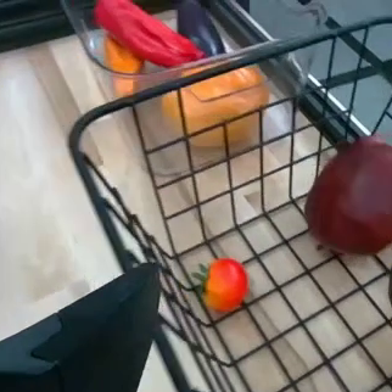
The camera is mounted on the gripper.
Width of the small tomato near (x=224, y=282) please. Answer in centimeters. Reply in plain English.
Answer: Approximately 3.2 cm.
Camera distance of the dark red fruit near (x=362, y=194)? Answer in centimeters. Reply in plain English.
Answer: Approximately 25.1 cm.
